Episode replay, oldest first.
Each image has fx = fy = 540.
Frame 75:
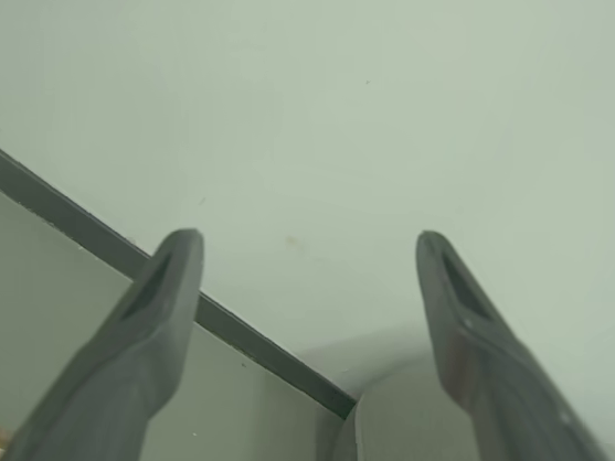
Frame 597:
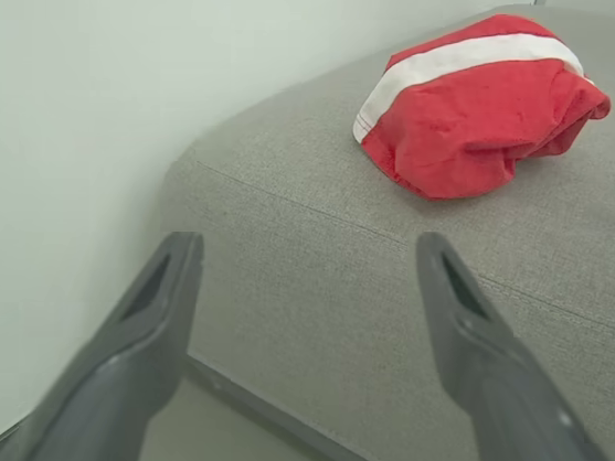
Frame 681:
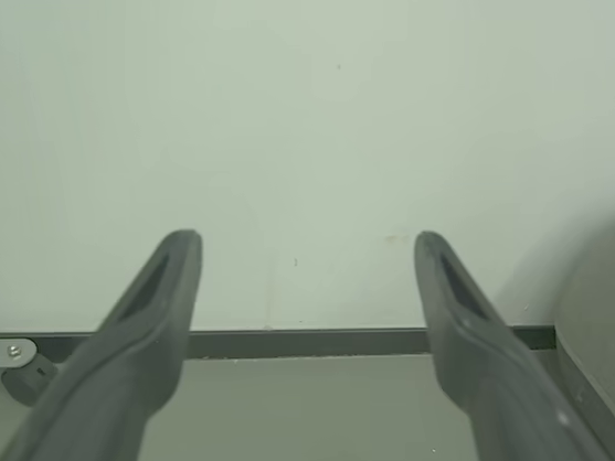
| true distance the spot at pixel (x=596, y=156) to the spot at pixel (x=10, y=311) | 29.2 in |
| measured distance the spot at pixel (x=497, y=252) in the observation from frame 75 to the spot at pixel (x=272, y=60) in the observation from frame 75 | 14.8 in |
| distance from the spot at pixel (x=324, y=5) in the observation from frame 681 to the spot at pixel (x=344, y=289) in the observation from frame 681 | 14.6 in |
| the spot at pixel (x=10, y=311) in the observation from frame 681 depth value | 25.7 in |
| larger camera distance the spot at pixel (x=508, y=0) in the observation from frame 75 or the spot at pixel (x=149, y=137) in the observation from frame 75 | the spot at pixel (x=149, y=137) in the observation from frame 75 |
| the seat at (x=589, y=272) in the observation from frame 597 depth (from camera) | 14.8 in |
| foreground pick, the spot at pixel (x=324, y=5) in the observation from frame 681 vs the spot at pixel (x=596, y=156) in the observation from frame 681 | the spot at pixel (x=324, y=5) in the observation from frame 681 |
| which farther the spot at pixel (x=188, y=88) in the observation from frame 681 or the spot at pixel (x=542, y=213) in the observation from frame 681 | the spot at pixel (x=542, y=213) in the observation from frame 681 |
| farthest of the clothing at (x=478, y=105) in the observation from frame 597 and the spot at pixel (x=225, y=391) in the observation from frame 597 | the spot at pixel (x=225, y=391) in the observation from frame 597 |
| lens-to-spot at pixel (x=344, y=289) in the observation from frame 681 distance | 28.4 in |
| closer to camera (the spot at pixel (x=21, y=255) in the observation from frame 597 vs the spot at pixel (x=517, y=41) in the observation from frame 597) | the spot at pixel (x=517, y=41) in the observation from frame 597 |
